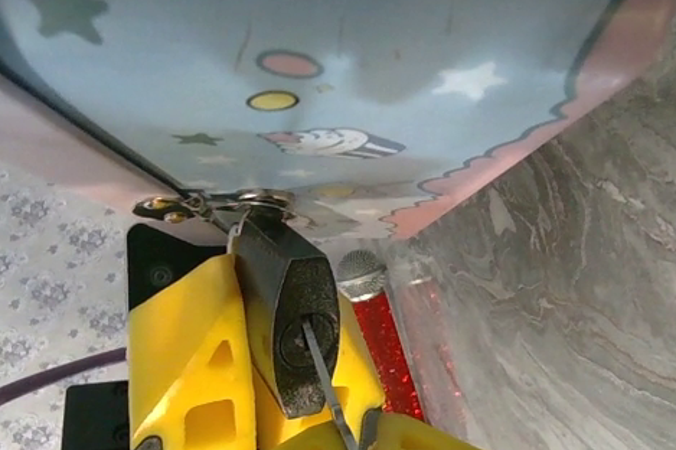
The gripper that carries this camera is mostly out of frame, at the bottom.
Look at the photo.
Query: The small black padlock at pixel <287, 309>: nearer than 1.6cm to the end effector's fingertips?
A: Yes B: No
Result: B
